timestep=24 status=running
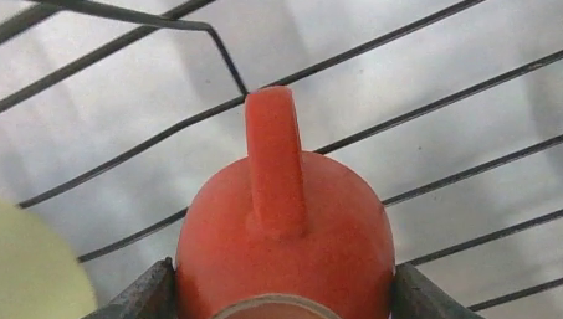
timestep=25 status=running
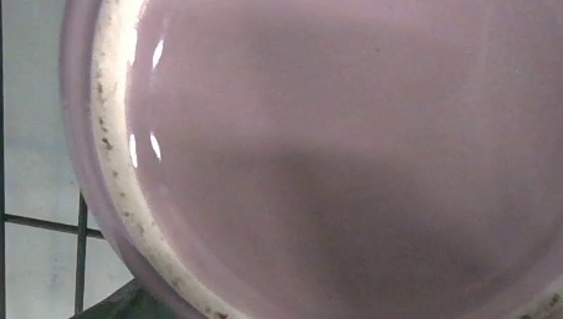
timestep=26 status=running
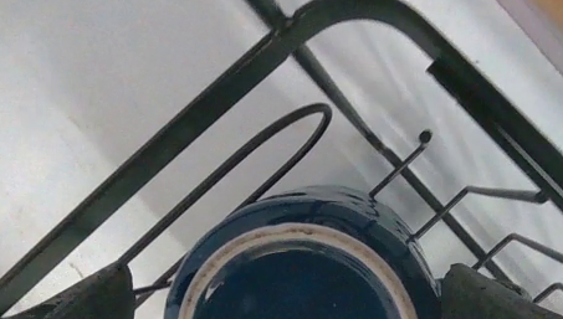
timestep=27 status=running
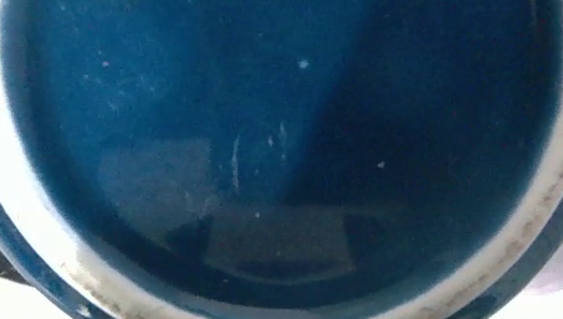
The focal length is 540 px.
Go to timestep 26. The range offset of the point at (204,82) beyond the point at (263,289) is 13.6 cm.
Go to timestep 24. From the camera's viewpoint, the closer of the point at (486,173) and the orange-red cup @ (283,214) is the orange-red cup @ (283,214).
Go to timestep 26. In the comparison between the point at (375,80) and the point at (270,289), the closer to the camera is the point at (270,289).
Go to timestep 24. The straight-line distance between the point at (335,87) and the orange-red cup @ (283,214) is 9.2 cm.
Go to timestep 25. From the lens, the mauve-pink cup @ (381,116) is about 7.6 cm away.
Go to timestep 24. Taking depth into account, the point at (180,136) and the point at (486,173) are 11.8 cm apart.
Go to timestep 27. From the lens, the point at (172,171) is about 8.0 cm away.
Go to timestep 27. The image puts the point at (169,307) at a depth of 7.2 cm.
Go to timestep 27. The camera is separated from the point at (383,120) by 8.0 cm.
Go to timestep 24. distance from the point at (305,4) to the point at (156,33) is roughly 5.6 cm
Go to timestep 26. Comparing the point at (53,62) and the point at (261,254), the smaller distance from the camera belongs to the point at (261,254).
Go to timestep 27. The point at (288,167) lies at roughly 8.0 cm from the camera.
